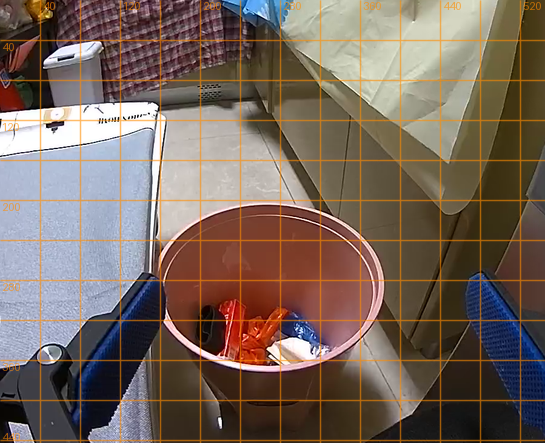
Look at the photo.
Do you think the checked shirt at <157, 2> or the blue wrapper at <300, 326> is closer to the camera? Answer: The blue wrapper.
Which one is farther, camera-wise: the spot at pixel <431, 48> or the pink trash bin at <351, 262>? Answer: The pink trash bin at <351, 262>.
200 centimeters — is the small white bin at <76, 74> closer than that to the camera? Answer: Yes.
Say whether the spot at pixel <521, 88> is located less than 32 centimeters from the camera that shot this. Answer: Yes.
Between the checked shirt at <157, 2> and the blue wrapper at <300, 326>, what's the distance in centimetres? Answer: 124.7 centimeters.
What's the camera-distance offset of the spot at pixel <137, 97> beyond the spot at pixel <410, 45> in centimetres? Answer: 111.6 centimeters.
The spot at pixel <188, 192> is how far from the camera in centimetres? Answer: 102.1 centimeters.
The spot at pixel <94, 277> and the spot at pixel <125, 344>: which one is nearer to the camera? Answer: The spot at pixel <125, 344>.
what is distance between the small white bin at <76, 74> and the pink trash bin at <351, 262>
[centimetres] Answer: 113.3 centimeters.
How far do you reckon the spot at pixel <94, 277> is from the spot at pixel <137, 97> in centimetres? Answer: 127.8 centimeters.
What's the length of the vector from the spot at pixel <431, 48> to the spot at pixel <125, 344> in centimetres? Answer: 29.3 centimeters.
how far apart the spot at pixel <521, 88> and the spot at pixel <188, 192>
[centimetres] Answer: 89.8 centimeters.
